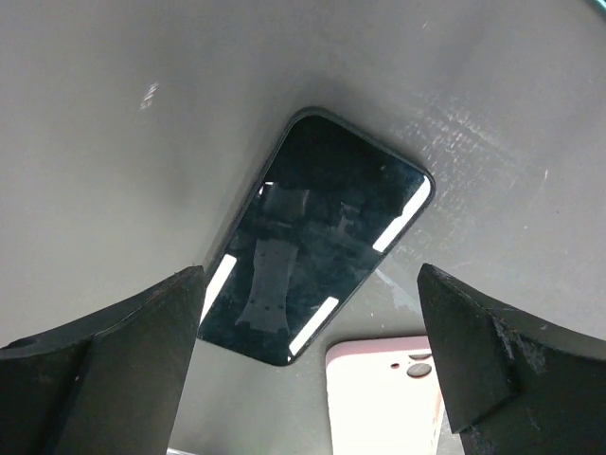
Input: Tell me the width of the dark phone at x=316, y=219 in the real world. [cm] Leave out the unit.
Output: 7.1
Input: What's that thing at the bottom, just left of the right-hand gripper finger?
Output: It's a pale pink phone or phone case with camera openings near its top.
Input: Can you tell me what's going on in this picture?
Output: A gripper's two dark fingers reach over a scuffed grey surface where a glossy black phone-like object lies near a pale pink phone or phone case.
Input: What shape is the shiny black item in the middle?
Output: A rectangle with rounded corners.
